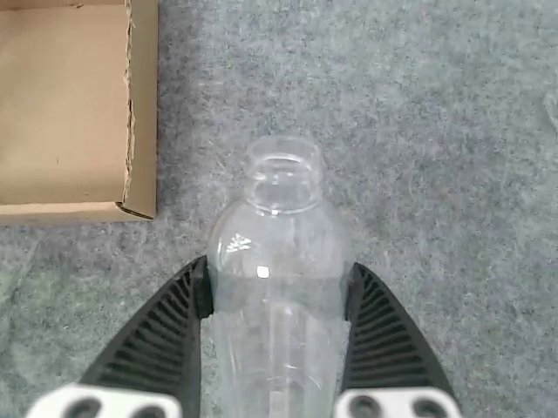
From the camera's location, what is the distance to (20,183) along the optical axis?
0.267 m

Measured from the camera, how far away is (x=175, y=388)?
0.083 metres

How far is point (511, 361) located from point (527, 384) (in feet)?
0.053

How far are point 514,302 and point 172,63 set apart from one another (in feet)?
0.924

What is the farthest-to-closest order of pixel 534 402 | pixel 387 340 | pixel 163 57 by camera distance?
pixel 163 57, pixel 534 402, pixel 387 340

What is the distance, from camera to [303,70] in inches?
11.14

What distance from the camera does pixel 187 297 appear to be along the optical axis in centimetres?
11.4

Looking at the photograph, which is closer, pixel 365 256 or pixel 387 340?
pixel 387 340

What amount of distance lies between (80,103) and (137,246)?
113mm

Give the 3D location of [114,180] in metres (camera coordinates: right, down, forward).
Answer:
(-0.117, -0.020, 0.267)

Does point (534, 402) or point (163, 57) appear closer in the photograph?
point (534, 402)

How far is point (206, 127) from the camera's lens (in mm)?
273

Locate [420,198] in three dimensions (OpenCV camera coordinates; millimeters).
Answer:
(89, -8, 263)

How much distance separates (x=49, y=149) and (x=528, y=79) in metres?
0.341

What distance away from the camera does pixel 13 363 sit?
0.794ft

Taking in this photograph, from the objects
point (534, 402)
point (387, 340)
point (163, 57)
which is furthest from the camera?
point (163, 57)

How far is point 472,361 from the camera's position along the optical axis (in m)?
0.242

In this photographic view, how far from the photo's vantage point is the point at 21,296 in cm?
25.0

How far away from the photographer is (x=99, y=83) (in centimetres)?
28.2

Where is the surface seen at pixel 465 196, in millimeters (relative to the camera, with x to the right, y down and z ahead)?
(119, -9, 264)

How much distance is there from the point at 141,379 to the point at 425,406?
0.058 metres

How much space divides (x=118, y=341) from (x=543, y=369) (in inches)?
10.08

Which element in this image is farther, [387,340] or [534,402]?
[534,402]
